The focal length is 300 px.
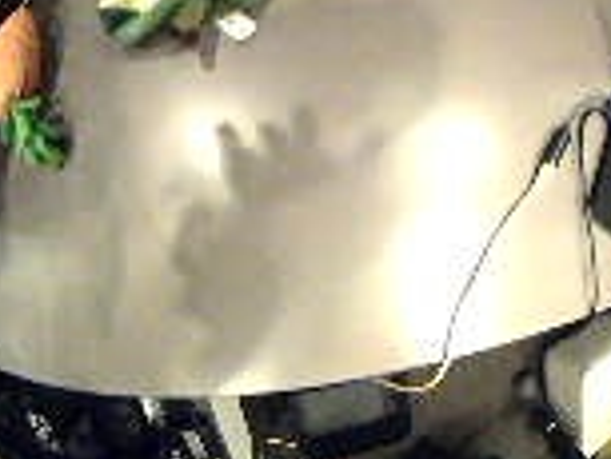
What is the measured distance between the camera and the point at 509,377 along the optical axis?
3.329 feet

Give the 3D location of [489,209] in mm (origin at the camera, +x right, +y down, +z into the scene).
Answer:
(192, -23, 278)

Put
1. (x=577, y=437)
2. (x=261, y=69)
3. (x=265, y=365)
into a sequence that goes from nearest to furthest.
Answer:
(x=261, y=69) → (x=265, y=365) → (x=577, y=437)

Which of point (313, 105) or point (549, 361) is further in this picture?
point (549, 361)

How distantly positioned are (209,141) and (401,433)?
1.042 metres

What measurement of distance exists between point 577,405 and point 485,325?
3.759 feet

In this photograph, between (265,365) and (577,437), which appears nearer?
(265,365)

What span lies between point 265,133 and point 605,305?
0.537 m

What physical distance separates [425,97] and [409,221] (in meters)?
0.125

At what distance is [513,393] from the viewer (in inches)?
40.34

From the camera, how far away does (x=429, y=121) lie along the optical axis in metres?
0.268

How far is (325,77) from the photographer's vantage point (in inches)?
10.33

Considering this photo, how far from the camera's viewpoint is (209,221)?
27.0 centimetres

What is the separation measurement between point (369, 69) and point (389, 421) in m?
1.117

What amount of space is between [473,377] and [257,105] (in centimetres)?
123.6

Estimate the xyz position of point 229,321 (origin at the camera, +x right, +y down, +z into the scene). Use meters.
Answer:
(-0.071, 0.079, 0.278)

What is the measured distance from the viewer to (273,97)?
0.263 metres

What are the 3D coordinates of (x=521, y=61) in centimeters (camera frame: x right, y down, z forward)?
(23.4, -21.1, 26.2)

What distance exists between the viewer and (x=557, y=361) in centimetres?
87.6

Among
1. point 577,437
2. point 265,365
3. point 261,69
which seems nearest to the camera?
point 261,69

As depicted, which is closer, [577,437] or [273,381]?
[273,381]

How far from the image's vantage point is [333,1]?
10.02 inches

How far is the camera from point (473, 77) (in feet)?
0.868
